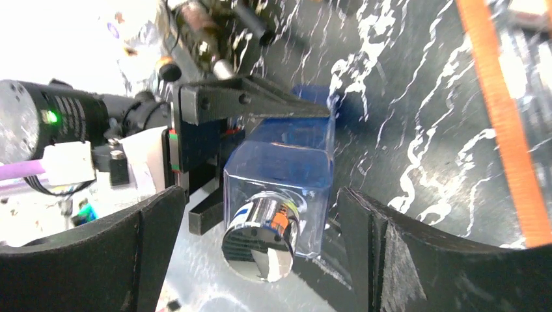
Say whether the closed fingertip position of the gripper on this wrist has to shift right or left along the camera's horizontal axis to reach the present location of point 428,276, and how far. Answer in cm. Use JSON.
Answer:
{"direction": "right", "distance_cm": 4.4}

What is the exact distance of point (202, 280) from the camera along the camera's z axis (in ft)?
2.229

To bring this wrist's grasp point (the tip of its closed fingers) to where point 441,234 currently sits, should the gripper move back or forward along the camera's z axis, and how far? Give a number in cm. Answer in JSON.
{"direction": "back", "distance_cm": 6.5}

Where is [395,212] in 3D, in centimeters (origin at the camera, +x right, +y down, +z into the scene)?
(4.4, 2.0, 10.4)

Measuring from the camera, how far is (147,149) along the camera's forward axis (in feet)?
0.596

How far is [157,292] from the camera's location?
0.379 ft

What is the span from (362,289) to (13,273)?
10.8 centimetres

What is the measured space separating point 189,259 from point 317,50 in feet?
1.896

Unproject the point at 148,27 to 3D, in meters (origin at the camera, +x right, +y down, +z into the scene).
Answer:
(-0.184, -0.189, 0.401)

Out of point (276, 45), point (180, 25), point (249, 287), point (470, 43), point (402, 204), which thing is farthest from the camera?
point (249, 287)

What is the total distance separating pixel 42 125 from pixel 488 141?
386 mm

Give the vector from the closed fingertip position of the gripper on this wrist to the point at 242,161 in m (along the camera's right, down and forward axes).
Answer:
(-0.012, -0.016, 0.012)

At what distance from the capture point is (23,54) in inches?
23.98

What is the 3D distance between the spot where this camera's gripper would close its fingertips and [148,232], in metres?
0.060

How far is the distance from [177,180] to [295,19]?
33.2 centimetres

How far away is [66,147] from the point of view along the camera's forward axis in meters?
0.138

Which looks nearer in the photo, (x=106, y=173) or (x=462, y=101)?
(x=106, y=173)

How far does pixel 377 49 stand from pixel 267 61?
184 millimetres

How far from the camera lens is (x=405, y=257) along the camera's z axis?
77 mm

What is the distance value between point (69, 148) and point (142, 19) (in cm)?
34.0

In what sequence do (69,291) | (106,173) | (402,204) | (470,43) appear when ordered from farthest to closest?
(402,204) → (470,43) → (106,173) → (69,291)

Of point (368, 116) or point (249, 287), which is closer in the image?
point (368, 116)

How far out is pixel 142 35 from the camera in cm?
40.0

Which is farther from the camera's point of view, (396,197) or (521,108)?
(396,197)

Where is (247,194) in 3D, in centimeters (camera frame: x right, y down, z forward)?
(-1.6, 1.9, 15.0)

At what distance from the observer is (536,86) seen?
0.854 ft

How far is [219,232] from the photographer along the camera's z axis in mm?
612
